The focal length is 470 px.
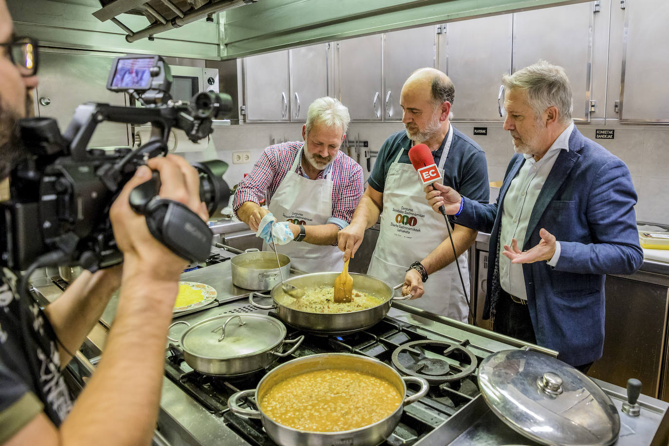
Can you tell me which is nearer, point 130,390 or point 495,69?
point 130,390

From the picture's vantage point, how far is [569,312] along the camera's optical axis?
1793 mm

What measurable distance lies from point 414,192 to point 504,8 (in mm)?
1091

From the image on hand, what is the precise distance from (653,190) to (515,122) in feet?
6.15

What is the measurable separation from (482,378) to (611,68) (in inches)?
105

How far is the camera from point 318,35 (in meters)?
2.08

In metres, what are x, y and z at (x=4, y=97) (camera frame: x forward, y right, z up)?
(0.64, -0.45, 0.17)

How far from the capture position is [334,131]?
251 cm

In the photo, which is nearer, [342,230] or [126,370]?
[126,370]

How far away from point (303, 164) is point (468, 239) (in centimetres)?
105

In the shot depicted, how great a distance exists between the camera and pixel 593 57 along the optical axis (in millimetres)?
3018

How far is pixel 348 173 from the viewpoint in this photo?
2781 millimetres

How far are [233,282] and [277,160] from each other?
3.12ft

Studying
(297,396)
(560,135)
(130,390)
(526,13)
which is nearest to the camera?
(130,390)

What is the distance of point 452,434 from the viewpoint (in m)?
1.08

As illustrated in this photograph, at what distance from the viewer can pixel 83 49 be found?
2.95 metres

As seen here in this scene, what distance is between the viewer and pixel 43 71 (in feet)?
9.41

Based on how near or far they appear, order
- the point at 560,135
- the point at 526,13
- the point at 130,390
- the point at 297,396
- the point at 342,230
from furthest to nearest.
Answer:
the point at 526,13
the point at 342,230
the point at 560,135
the point at 297,396
the point at 130,390

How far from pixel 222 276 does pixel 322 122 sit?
958mm

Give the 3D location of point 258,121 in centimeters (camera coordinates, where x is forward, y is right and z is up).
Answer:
(420, -68, 91)

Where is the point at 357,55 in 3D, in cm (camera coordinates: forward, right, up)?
(433, 21, 155)

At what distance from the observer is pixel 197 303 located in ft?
5.93

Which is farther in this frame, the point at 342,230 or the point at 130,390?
the point at 342,230
